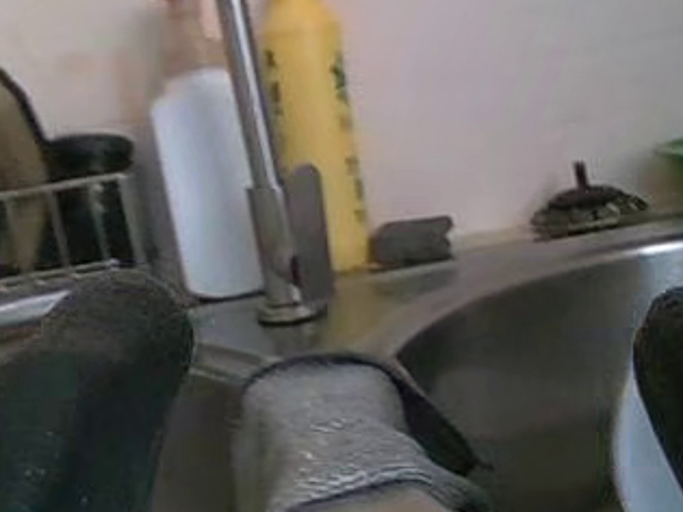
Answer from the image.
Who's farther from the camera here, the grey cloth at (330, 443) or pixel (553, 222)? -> Pixel (553, 222).
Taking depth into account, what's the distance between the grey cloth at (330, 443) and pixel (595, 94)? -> 38.2 cm.
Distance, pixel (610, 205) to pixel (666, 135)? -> 9.2 cm.
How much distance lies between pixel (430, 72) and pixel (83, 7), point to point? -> 21.8 cm.
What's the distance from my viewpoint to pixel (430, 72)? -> 56.2 cm.
